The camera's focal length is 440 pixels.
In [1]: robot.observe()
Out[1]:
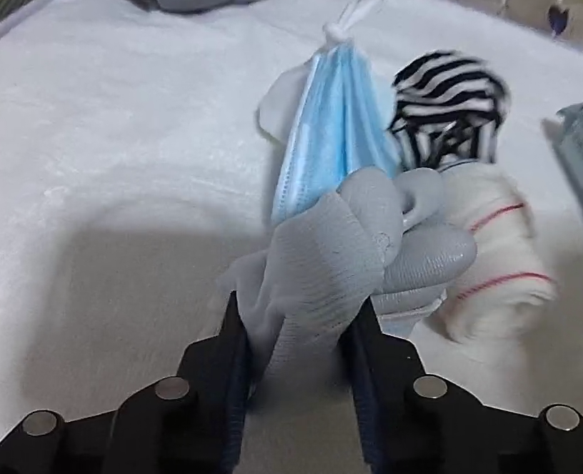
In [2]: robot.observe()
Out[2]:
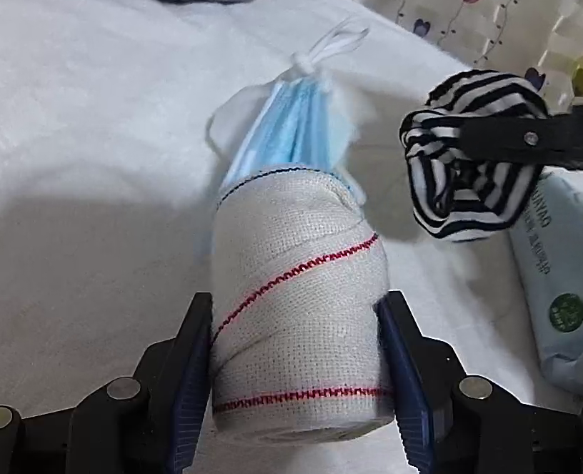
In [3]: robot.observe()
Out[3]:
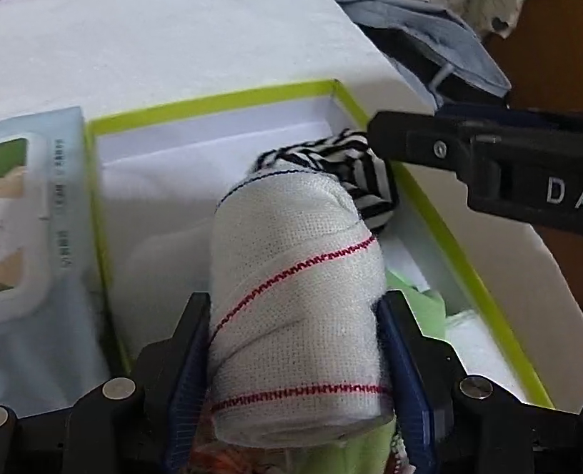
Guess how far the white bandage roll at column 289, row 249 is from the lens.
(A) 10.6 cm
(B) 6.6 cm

(A)

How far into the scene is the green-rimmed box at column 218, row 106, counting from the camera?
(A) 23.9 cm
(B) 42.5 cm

(A)

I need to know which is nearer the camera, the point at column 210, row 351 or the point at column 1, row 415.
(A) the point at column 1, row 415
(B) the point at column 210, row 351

(A)

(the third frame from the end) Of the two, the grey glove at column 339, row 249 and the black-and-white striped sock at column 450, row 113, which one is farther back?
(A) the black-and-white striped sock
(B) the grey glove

(A)

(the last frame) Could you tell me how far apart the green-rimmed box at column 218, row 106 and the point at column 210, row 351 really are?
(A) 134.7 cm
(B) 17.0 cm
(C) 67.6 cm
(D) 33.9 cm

(B)

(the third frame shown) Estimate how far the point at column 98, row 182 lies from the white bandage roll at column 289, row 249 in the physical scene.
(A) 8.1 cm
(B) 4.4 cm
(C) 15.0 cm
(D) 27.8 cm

(C)

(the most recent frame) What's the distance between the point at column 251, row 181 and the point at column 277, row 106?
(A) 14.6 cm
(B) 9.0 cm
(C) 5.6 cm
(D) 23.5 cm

(A)

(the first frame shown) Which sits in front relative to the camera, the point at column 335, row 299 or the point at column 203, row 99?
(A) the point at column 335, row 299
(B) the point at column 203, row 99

(A)

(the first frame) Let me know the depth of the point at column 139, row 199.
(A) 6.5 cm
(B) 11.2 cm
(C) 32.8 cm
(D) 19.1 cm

(D)

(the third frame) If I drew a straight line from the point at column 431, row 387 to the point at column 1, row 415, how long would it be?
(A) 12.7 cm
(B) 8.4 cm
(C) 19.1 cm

(B)

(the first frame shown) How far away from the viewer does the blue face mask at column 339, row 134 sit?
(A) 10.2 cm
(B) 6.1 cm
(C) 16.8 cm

(C)

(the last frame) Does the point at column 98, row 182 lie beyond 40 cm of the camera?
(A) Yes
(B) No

(B)

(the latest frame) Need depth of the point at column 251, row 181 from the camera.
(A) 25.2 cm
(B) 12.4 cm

(B)

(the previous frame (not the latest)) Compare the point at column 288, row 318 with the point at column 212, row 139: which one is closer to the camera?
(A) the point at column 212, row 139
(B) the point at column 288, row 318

(B)

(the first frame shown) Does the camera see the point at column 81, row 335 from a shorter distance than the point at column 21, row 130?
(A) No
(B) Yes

(B)

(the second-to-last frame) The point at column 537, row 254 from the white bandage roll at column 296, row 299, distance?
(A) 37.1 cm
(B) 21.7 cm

(B)

